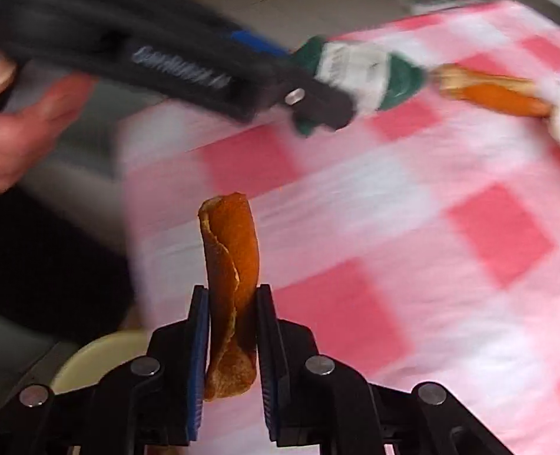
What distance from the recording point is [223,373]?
0.367 feet

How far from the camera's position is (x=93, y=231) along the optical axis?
1.549ft

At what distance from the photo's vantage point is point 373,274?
171mm

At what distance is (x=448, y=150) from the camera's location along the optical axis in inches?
8.25

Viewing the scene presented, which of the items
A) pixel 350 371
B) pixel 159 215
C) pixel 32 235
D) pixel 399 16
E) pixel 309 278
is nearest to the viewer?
pixel 350 371

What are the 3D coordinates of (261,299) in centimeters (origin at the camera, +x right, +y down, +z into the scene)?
(-0.6, 2.2, 11.0)

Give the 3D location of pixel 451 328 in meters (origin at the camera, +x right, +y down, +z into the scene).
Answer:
(0.080, 0.047, 0.151)

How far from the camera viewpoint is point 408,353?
147mm

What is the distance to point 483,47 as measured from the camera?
0.887 ft

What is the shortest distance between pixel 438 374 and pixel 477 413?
28 mm

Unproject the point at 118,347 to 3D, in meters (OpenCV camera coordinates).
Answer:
(-0.170, 0.132, 0.348)

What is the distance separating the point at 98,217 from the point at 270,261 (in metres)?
0.38

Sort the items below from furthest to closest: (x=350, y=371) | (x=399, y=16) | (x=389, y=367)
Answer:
(x=399, y=16), (x=389, y=367), (x=350, y=371)

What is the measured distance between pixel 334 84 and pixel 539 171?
156 millimetres

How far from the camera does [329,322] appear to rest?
160 millimetres

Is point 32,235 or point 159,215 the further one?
point 32,235

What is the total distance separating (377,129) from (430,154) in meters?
0.04

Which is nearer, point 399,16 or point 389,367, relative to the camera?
point 389,367

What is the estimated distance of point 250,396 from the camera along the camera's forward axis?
144 mm

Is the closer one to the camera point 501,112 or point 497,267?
point 497,267

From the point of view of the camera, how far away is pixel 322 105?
0.14 meters

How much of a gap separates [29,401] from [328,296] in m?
0.13
